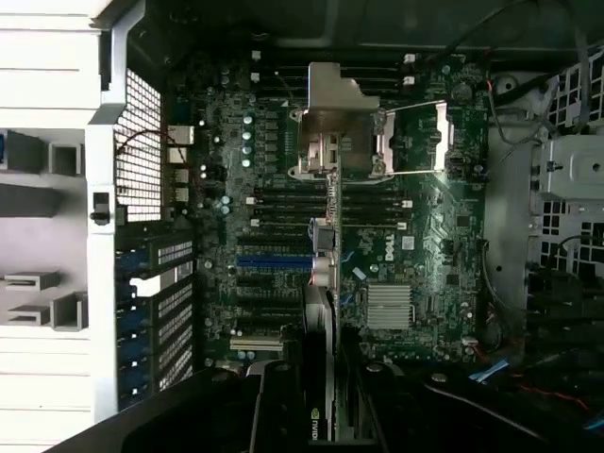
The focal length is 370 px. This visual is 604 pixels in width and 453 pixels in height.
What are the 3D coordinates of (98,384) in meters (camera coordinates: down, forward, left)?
(0.093, 0.223, 0.123)

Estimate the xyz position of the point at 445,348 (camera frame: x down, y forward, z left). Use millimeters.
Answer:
(118, 370, -145)

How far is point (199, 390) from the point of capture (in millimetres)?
94

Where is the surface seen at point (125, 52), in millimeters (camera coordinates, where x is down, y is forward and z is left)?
(-111, 229, 109)

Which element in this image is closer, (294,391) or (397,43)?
(294,391)

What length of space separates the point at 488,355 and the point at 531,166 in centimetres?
19.6

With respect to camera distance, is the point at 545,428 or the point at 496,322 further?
the point at 496,322

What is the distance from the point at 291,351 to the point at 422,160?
0.940 feet

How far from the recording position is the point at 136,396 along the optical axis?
25.9 cm

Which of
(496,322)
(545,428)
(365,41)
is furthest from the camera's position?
(496,322)

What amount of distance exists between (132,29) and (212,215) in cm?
17.7

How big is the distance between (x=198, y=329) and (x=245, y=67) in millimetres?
263

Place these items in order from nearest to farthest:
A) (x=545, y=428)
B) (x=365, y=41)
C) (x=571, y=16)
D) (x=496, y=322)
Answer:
(x=545, y=428)
(x=571, y=16)
(x=365, y=41)
(x=496, y=322)

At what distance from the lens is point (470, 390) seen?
0.094m

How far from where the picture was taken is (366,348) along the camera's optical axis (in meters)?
0.370

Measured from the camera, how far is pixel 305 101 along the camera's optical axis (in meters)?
0.358

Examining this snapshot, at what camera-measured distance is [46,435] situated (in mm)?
398

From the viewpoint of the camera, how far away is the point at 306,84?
356 mm

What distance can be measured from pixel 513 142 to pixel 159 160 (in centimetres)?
32.1

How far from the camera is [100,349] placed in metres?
0.222

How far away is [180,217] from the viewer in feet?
1.167

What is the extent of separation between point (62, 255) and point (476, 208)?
424 millimetres

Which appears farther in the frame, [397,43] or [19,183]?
[19,183]
